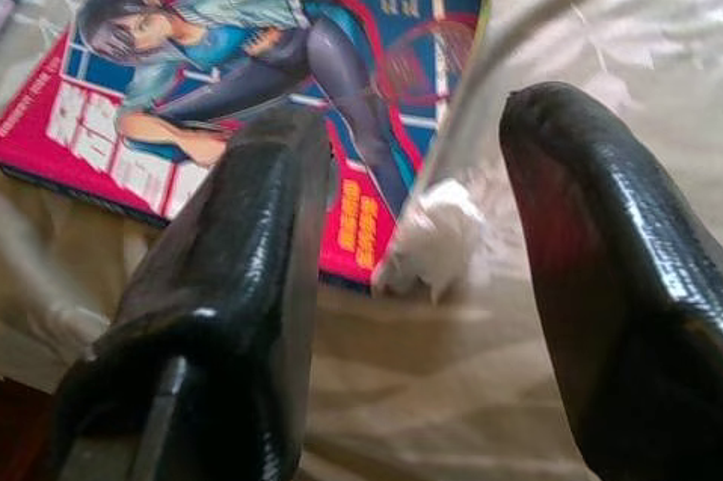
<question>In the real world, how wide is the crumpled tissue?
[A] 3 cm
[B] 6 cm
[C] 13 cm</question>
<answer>A</answer>
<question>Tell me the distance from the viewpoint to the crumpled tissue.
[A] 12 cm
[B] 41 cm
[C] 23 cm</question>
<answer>C</answer>
